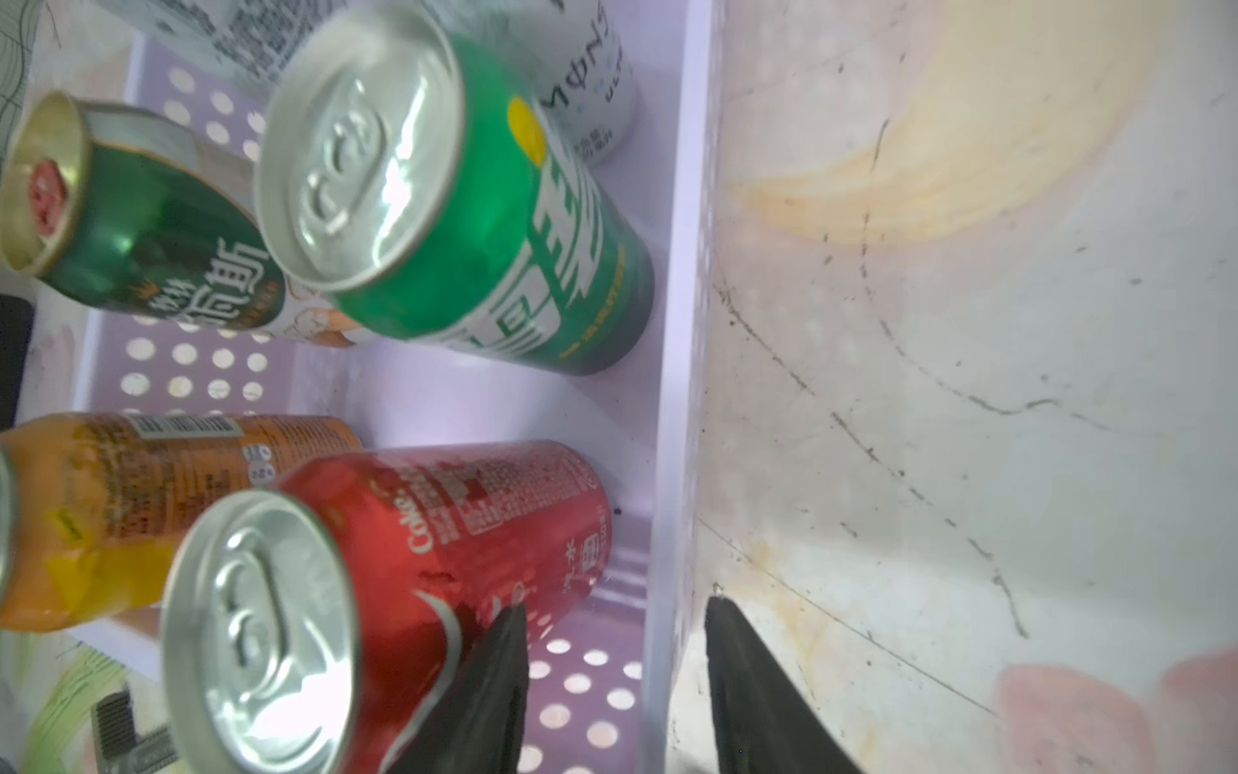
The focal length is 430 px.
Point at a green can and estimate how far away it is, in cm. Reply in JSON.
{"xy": [432, 208], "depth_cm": 7.6}
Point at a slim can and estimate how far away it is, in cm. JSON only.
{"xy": [126, 213], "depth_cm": 12.9}
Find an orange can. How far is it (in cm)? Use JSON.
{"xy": [109, 482], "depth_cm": 13.5}
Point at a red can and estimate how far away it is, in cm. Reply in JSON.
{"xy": [342, 582], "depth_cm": 7.6}
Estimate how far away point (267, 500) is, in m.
0.08
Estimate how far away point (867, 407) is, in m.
0.15
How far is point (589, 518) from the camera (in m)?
0.15
